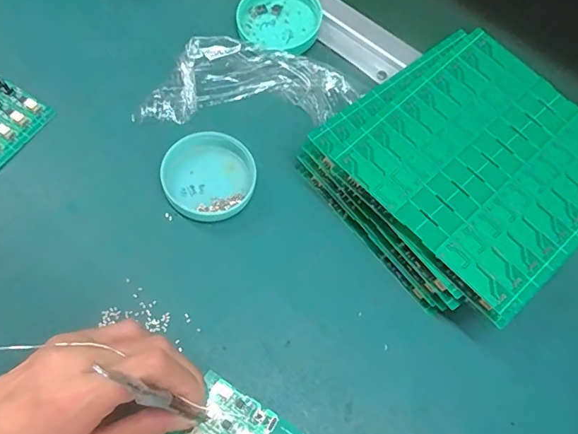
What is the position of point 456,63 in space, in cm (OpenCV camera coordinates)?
(10.5, -9.7, 32.4)

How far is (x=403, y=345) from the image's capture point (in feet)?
0.983

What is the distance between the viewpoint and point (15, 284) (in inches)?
11.12

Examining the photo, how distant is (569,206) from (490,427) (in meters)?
0.139

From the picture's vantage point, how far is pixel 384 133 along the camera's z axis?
0.301m

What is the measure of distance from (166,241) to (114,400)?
5.08 inches

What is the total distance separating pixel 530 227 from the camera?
28.5 centimetres

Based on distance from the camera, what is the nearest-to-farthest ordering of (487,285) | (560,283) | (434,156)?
(487,285)
(434,156)
(560,283)

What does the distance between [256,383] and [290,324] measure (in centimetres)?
4.4

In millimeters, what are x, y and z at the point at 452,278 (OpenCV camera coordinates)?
(94, 37, 281)

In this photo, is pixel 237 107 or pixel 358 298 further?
pixel 237 107

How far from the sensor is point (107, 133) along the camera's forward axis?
336 mm

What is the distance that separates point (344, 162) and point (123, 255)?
0.510 ft

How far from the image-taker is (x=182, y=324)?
286 millimetres

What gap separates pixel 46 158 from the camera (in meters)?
0.324

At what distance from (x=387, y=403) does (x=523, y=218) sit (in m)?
0.135

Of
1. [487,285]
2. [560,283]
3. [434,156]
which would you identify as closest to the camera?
[487,285]

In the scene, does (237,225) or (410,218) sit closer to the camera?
(410,218)

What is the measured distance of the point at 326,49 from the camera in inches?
15.67

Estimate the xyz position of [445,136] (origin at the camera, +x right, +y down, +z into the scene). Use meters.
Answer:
(0.094, -0.048, 0.304)

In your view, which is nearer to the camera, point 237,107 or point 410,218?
point 410,218

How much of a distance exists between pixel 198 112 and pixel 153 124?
3.6 cm

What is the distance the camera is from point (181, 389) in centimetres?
21.6
